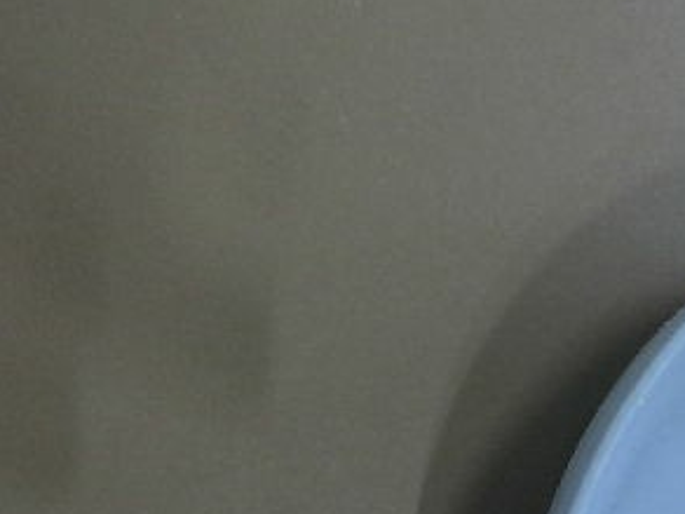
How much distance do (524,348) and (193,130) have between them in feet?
0.281

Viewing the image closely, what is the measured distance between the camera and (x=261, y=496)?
0.217 m

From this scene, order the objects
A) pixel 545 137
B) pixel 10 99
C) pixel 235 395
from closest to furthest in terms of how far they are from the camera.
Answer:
pixel 10 99 < pixel 235 395 < pixel 545 137

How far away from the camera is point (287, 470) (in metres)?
0.218

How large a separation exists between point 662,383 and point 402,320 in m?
0.062

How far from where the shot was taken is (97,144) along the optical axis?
0.198 metres

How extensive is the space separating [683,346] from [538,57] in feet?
0.233

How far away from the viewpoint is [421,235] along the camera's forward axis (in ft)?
0.736

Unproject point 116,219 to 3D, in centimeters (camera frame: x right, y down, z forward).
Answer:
(-4.0, -0.7, 20.1)

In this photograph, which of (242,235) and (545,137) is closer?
(242,235)

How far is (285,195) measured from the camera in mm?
212

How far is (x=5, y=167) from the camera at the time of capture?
193mm

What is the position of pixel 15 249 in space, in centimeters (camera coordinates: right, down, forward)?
(-5.6, -0.2, 19.5)

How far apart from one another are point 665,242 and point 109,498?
132 mm

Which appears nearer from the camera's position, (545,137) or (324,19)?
(324,19)

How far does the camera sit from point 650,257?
9.73 inches

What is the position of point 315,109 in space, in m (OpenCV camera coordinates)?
(-0.005, -0.029, 0.213)

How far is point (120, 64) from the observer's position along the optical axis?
19.8cm

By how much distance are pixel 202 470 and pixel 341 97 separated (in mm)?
75

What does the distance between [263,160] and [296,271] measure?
22mm

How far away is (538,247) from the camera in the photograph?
235 millimetres

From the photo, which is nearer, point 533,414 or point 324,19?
point 324,19

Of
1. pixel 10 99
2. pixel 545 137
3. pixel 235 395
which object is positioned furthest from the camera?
pixel 545 137
